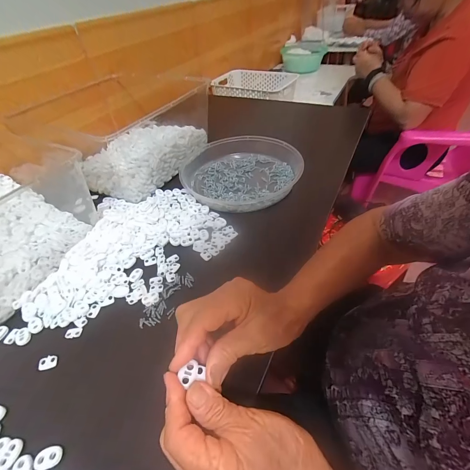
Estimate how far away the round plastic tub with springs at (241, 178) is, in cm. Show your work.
Endpoints: (179, 173), (302, 173)
True size ≈ 24.7 cm
Apparent size = 302 - 179 = 123 px
Focal length ≈ 260 px
Distance from the camera = focal length · true size / apparent size = 260 · 24.7 / 123 = 52.2 cm
